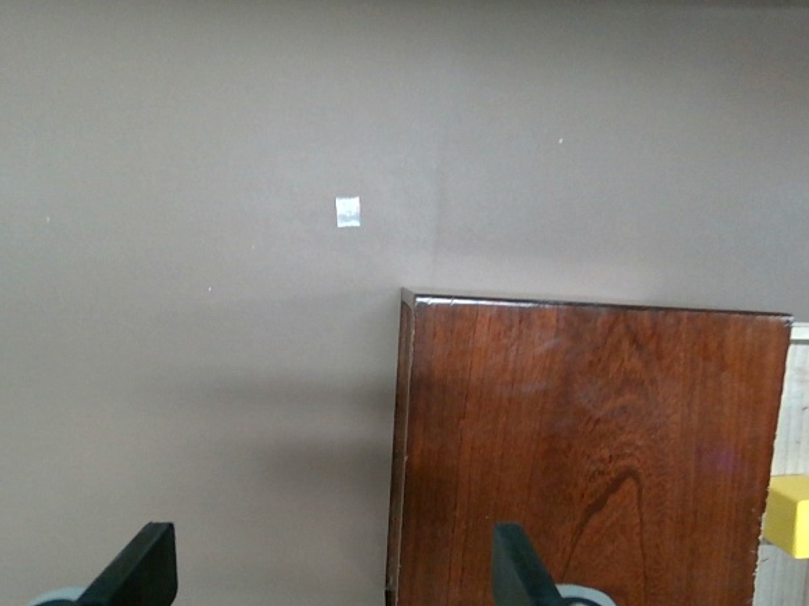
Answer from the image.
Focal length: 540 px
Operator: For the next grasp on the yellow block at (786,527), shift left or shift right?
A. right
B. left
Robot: A
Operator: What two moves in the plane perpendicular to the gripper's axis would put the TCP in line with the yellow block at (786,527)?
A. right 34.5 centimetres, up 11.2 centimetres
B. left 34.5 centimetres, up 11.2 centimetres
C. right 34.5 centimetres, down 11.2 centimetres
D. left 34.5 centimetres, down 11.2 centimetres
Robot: C
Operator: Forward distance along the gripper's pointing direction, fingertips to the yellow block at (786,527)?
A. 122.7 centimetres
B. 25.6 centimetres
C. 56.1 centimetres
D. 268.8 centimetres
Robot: B
